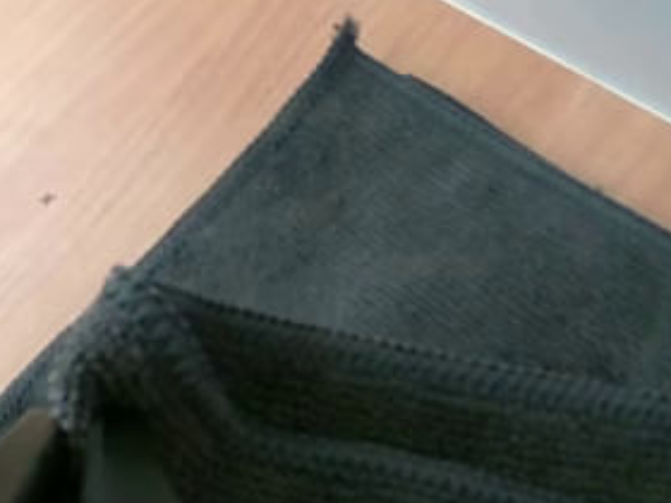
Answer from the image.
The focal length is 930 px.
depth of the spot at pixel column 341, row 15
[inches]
10.7
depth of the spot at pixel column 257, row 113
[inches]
10.5
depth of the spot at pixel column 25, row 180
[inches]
11.3
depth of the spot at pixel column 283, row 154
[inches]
10.0
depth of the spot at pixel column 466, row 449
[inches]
6.8
